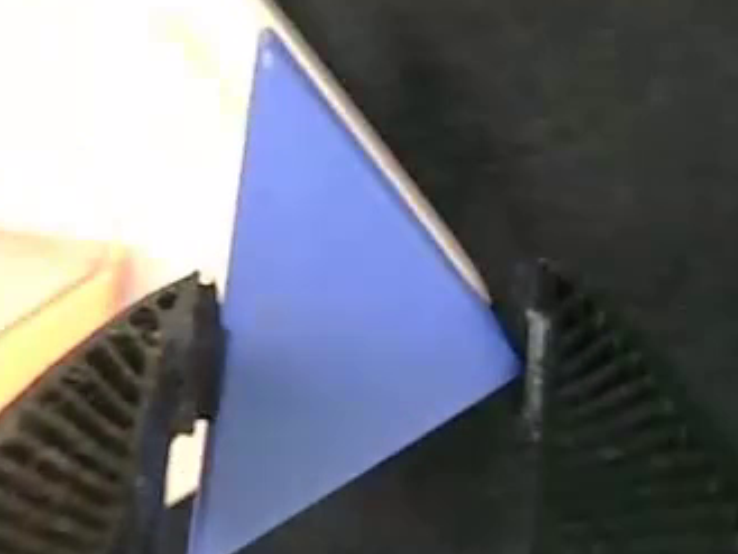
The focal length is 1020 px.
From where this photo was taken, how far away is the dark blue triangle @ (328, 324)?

4.8 inches

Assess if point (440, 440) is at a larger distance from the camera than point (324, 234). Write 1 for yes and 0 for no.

1

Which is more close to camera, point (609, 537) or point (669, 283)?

point (609, 537)

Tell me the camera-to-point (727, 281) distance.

6.1 inches

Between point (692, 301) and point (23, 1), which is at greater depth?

point (692, 301)

